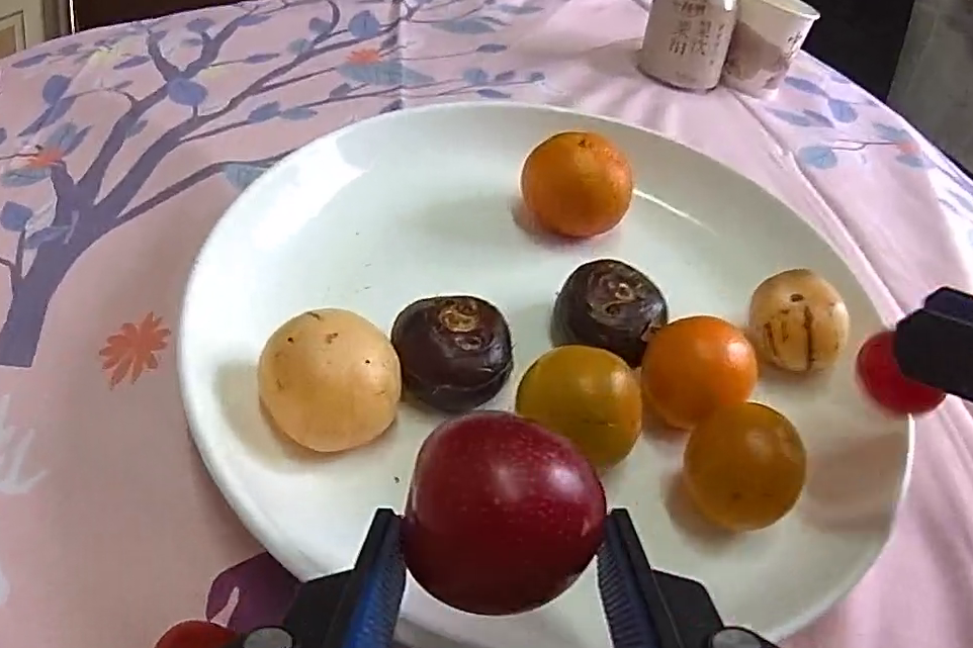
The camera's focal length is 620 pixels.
If the items were numbered upward starting from the bottom of the picture, which of the large orange at pixel (x=572, y=176) or the paper cup at pixel (x=770, y=30) gets the smaller number?
The large orange.

Would a gripper starting at the left edge of the image have less or more risk of hitting the cherry tomato at pixel (x=882, y=377) than one at the right edge?
Less.

With zero at the image's left edge, would a horizontal ruler reading at the paper cup at pixel (x=770, y=30) exceed one at the large orange at pixel (x=572, y=176)?
Yes.

Measuring sideways from the paper cup at pixel (x=770, y=30), which edge of the frame, right or left, could a ruler reach only in the longest distance?
Left.

